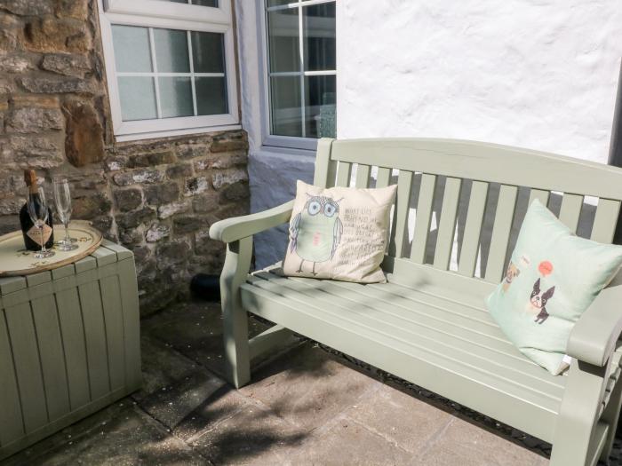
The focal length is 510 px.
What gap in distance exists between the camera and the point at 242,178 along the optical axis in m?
3.48

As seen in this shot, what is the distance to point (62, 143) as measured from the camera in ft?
8.52

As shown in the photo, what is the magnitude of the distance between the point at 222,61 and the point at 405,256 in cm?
182

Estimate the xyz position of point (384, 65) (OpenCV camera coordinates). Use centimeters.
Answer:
(37, -85, 259)

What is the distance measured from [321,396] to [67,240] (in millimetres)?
1299

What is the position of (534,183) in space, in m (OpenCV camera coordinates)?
(0.84, -0.19, 1.93)

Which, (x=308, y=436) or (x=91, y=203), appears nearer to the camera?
(x=308, y=436)

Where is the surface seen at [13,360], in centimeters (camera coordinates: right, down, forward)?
(-110, 47, 190)

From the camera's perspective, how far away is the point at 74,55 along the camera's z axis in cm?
255

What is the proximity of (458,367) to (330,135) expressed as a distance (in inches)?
74.7

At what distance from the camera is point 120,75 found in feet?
9.34

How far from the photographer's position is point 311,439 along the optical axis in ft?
6.68

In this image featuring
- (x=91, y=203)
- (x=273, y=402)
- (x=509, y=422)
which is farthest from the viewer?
(x=91, y=203)

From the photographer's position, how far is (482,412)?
1.56 meters

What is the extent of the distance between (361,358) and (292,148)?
1.76 meters

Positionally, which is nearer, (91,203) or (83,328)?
(83,328)

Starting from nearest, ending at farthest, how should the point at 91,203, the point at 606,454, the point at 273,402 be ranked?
the point at 606,454 < the point at 273,402 < the point at 91,203

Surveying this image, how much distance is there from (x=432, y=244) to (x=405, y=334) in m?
0.90

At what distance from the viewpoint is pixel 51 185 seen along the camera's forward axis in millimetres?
2570

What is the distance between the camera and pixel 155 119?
3045mm

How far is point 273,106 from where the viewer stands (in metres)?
3.41

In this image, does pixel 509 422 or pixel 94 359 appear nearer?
pixel 509 422

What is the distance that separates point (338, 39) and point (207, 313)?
1788 mm
